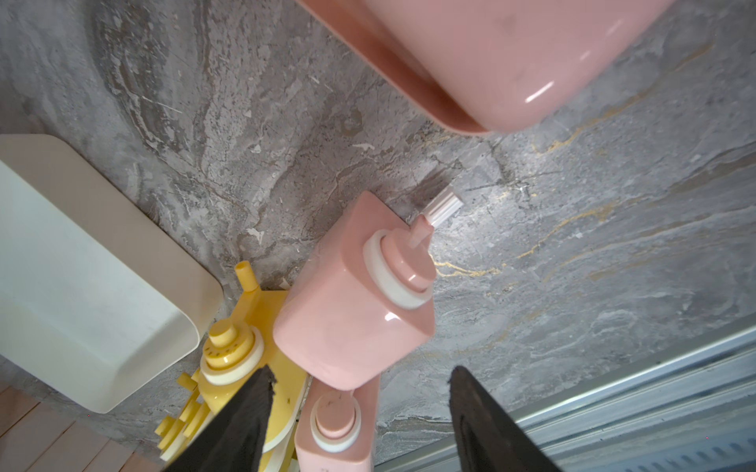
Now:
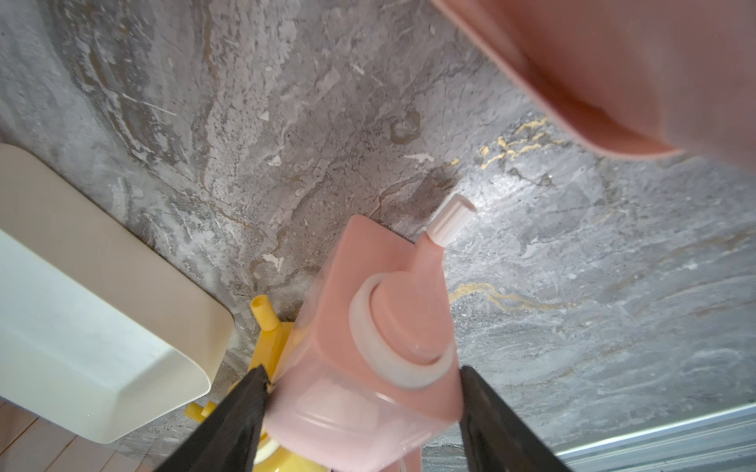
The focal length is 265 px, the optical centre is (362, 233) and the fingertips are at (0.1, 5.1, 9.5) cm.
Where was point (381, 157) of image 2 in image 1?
[335, 146]
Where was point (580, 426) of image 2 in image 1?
[523, 392]
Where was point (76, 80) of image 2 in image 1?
[108, 85]
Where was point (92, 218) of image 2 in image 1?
[110, 195]
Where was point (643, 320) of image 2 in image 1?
[553, 284]
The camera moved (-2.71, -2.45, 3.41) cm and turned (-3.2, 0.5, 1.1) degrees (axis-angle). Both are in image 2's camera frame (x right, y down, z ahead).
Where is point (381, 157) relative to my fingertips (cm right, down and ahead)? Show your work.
Same point in image 1: (335, 146)
Lens distortion: small
With the camera's turn undone = (335, 146) rotated by (3.2, -0.5, -1.1) degrees = (330, 130)
Disparity in x = 330 - 381 = -51 px
Pixels from centre = 330 - 362 = -32 px
Depth = (focal length * move right - pixels from centre * move ahead) / disparity = (265 * (-2.71) - (-32) * 3.41) / (-51) = (-718.15 - (-109.12)) / (-51) = -609.03 / (-51) = 11.9 cm
Right of the camera: about 0.8 cm
Down from the camera: about -3.2 cm
Offset = (right, down, depth) - fingertips = (0.8, -3.2, 11.9) - (0.1, 5.1, 9.5) = (0.7, -8.3, 2.4) cm
Is that point where the fingertips would close? no
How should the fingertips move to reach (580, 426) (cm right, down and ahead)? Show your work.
Same point in image 1: (523, 392)
Lens distortion: small
With the camera's turn undone = (523, 392) rotated by (3.2, -0.5, -1.1) degrees = (518, 369)
Disparity in x = 518 - 580 = -62 px
Pixels from centre = 518 - 362 = 156 px
Depth = (focal length * move right - pixels from centre * move ahead) / disparity = (265 * (-2.71) - 156 * 3.41) / (-62) = (-718.15 - 531.96) / (-62) = -1250.11 / (-62) = 20.2 cm
Right of the camera: about 16.7 cm
Down from the camera: about 13.8 cm
Offset = (right, down, depth) - fingertips = (16.7, 13.8, 20.2) - (0.1, 5.1, 9.5) = (16.6, 8.7, 10.7) cm
Is that point where the fingertips would close? no
